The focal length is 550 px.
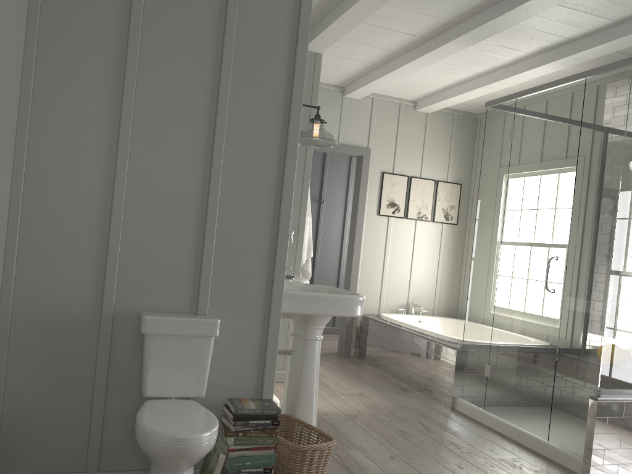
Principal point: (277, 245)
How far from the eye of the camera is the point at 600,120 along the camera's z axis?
10.5 feet

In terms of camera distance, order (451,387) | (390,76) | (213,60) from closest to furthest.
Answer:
(213,60), (451,387), (390,76)

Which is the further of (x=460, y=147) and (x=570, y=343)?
(x=460, y=147)

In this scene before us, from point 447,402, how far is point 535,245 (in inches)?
55.6

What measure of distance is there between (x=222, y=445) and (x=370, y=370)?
306cm

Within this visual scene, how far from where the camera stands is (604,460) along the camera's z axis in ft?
9.90

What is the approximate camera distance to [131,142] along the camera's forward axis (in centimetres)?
230

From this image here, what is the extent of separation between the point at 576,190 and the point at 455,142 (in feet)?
9.40

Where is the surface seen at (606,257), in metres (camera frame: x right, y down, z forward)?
(1.85, 0.07, 3.07)

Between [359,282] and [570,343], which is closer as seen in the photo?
[570,343]

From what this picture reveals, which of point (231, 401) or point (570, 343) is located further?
point (570, 343)

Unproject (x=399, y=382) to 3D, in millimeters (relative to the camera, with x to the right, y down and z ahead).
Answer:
(1073, 1212, 4813)

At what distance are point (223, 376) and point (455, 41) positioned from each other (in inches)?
115

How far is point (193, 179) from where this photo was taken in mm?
2387

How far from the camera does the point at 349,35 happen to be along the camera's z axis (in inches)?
167

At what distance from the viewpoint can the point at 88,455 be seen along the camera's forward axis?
2.28 meters

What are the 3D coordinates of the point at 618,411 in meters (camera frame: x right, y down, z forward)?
(1.89, 0.93, 3.03)

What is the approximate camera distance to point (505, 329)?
3.77 m

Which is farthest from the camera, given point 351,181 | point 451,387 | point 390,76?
point 351,181

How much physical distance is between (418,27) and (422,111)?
6.58 ft

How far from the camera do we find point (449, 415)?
3.97 meters

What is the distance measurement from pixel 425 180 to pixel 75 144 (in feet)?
14.6

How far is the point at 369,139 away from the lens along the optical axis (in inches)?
225
